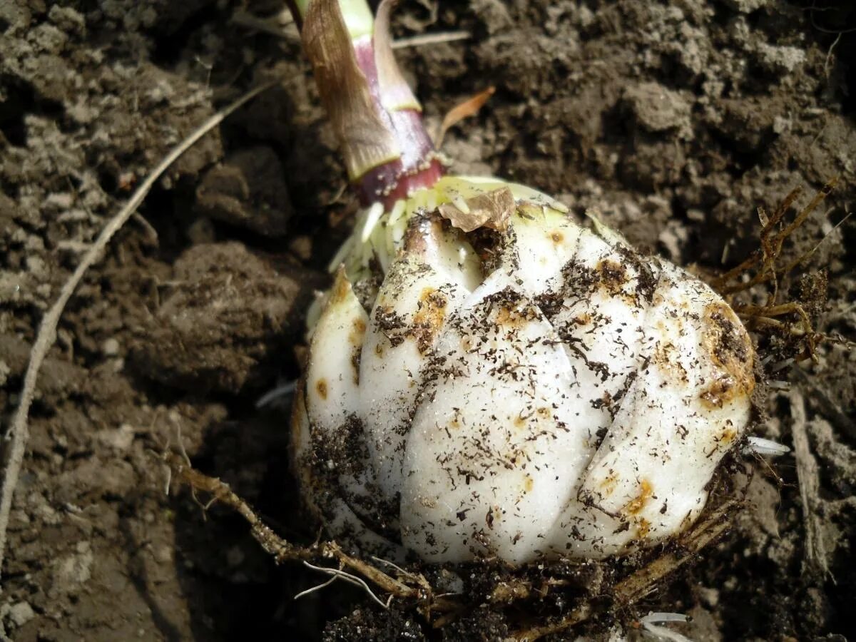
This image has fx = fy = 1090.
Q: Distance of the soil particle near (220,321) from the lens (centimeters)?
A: 19.7
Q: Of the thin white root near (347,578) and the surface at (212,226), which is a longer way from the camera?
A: surface at (212,226)
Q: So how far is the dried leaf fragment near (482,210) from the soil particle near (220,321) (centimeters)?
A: 5.8
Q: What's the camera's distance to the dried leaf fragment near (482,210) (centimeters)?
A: 16.6
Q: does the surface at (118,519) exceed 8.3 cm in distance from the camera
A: Yep.
